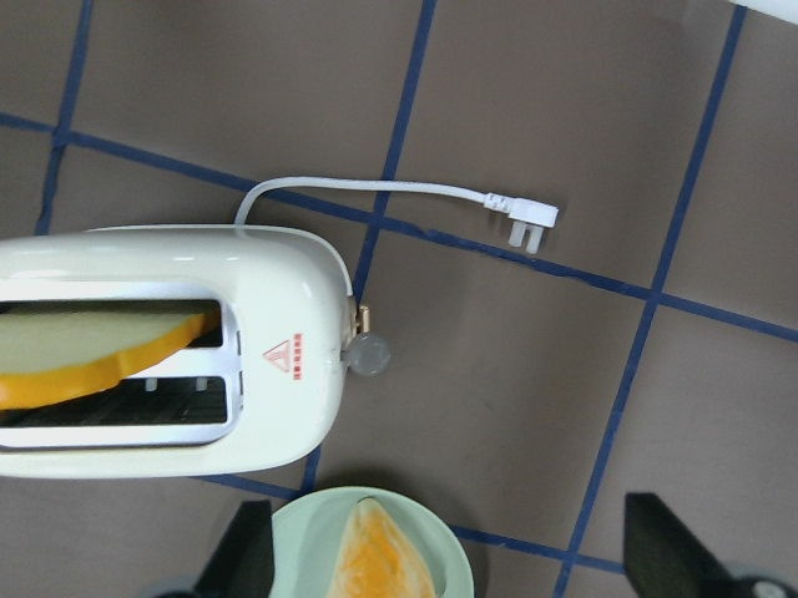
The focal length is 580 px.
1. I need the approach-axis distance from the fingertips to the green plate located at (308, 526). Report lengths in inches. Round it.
The green plate located at (308, 526) is 12 in ahead.
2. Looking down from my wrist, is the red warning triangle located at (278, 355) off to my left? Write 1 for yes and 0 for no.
1
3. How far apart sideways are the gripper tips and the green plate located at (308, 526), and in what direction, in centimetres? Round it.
9 cm left, more or less.
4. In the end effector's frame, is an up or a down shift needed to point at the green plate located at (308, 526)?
For pointing at the green plate located at (308, 526), the required vertical shift in the gripper frame is down.
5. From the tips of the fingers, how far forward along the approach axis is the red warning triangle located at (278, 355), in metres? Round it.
I'd say 0.14 m.
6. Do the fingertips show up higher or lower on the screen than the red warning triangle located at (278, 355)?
In the shot, the fingertips appear lower than the red warning triangle located at (278, 355).
